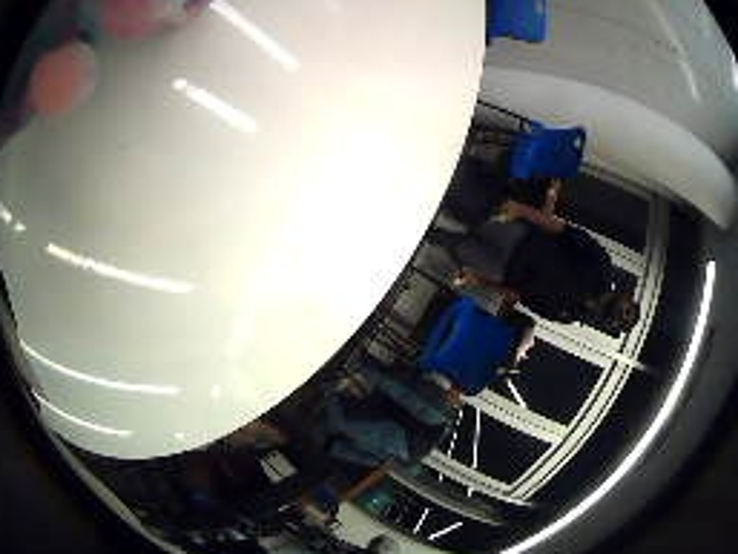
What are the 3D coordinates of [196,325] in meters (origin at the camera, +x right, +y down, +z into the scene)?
(-0.133, 0.047, 0.145)

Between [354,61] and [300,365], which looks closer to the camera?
[354,61]

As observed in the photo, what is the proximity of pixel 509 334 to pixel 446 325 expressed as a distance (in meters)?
0.408

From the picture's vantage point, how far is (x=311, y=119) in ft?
0.403

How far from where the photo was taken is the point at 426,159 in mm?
253

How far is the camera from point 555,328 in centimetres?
182.2

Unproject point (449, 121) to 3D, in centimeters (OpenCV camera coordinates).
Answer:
(12.1, -22.1, 24.9)

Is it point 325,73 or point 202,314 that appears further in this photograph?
point 202,314

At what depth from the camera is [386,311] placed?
200.8 centimetres

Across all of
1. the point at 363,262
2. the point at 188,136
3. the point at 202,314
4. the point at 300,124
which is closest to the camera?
the point at 188,136

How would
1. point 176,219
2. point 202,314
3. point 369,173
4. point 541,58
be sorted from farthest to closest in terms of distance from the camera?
point 541,58 > point 369,173 > point 202,314 > point 176,219

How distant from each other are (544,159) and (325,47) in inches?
56.59

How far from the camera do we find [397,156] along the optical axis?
0.685 feet

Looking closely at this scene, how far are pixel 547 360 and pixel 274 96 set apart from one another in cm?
415.5

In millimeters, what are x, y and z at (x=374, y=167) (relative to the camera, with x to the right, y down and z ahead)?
(5, -107, 194)

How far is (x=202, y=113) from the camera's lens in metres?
0.075

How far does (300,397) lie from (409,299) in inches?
60.78

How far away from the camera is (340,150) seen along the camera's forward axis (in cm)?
15.5

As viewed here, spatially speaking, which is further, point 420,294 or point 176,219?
point 420,294

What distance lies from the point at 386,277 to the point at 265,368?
202 millimetres

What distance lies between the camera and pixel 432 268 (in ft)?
7.771

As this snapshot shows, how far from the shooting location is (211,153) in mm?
93

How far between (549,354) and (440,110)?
395.6 centimetres
